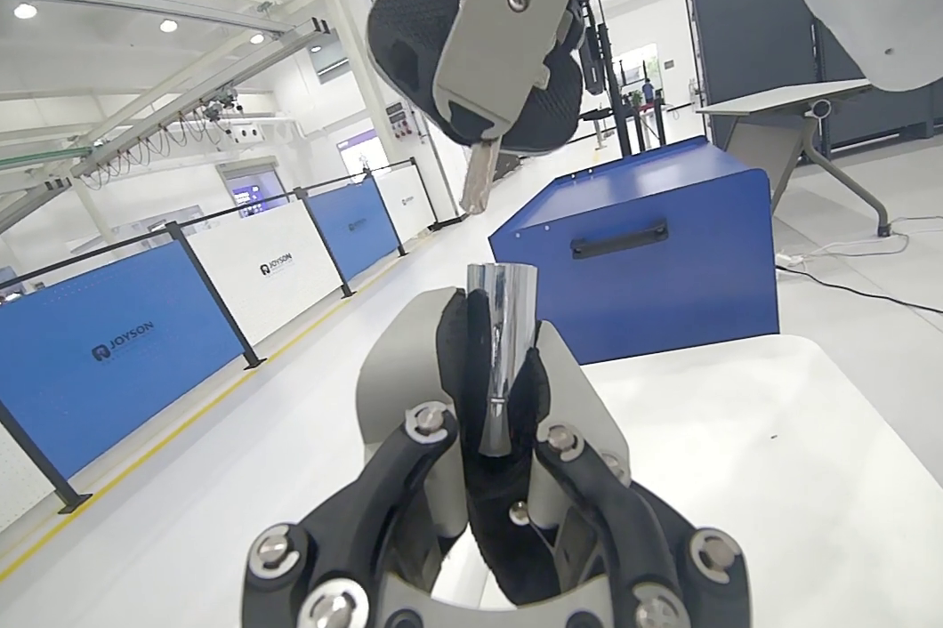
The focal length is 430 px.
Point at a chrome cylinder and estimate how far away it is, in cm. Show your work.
Pixel: (509, 286)
Opposite edges: (499, 456), (502, 264)
Size in the image = √((502 - 499)² + (456 - 264)²) = 192 px
True size ≈ 5.1 cm
Depth = focal length × true size / size in the image = 430 × 5.1 / 192 = 11.4 cm
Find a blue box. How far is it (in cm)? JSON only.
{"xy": [651, 251], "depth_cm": 63.0}
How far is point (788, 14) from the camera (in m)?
3.058
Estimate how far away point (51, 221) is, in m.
4.179
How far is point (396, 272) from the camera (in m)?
4.869
